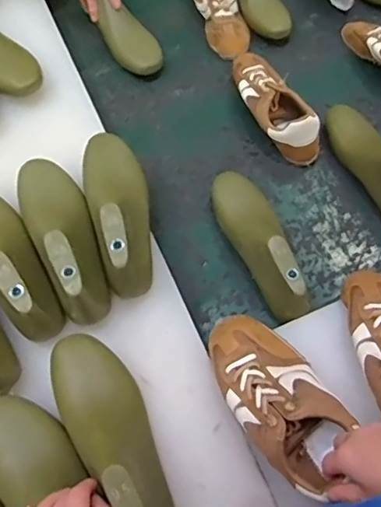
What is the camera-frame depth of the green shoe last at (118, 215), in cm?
68.7
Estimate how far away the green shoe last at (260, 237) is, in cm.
72.4
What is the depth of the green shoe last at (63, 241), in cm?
66.1
